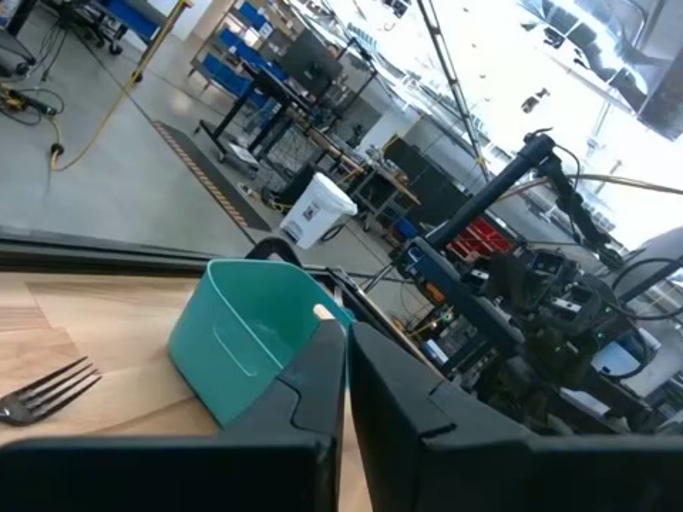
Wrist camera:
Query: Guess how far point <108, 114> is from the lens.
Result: 332.1cm
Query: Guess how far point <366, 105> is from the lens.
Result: 486.1cm
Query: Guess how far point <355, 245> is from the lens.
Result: 500.6cm
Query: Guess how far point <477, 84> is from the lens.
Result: 459.0cm
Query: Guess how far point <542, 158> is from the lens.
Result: 122.0cm
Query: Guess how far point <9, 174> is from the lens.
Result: 192.9cm
